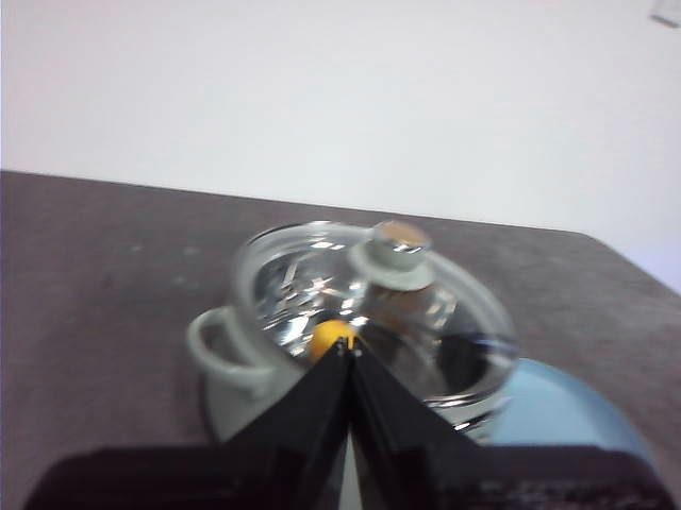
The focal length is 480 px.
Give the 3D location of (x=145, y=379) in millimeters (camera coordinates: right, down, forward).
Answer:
(-181, 111, 432)

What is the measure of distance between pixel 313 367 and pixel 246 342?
0.737 feet

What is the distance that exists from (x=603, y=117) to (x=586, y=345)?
55.6 cm

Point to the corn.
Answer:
(332, 336)

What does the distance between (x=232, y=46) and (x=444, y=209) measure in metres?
0.526

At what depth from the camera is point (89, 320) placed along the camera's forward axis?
477 millimetres

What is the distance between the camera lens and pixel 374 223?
0.892m

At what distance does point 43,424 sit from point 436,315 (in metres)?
0.339

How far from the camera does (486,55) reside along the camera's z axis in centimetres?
85.2

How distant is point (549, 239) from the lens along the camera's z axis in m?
1.070

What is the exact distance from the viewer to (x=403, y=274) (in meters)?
0.354

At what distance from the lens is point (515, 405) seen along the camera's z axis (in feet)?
1.734

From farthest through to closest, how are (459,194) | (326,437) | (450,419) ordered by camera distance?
1. (459,194)
2. (450,419)
3. (326,437)

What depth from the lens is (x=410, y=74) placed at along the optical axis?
827 millimetres

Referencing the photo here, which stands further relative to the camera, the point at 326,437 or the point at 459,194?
the point at 459,194

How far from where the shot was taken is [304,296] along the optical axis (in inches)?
17.78

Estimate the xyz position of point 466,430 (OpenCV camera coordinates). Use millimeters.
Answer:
(81, 120, 331)

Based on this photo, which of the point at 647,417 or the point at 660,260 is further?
the point at 660,260
